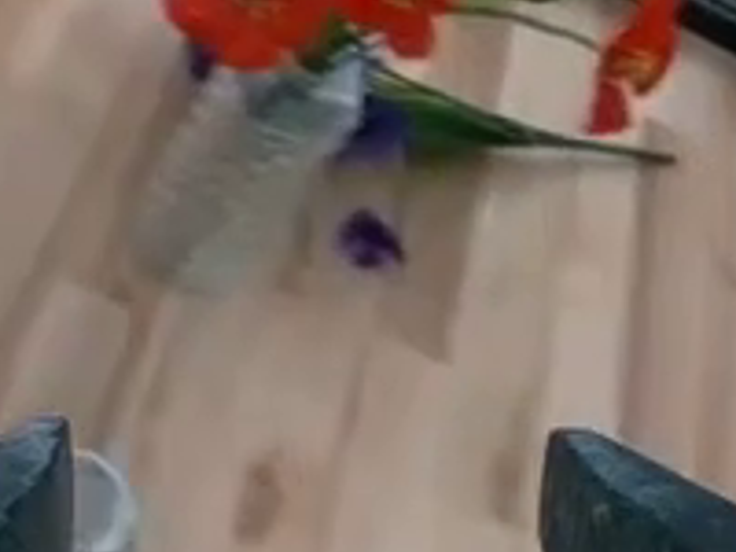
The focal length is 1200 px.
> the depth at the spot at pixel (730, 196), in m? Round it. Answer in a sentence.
The distance between the lens and the spot at pixel (730, 196) is 0.69 m.
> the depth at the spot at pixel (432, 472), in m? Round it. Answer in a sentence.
The distance between the lens and the spot at pixel (432, 472) is 0.51 m.
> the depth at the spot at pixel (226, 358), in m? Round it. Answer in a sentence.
The distance between the lens and the spot at pixel (226, 358) is 0.49 m.
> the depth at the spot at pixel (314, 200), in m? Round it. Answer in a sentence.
The distance between the lens and the spot at pixel (314, 200) is 0.56 m.
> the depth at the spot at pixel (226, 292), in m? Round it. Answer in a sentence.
The distance between the lens and the spot at pixel (226, 292) is 0.51 m.
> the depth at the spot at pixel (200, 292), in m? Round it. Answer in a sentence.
The distance between the lens and the spot at pixel (200, 292) is 0.50 m.
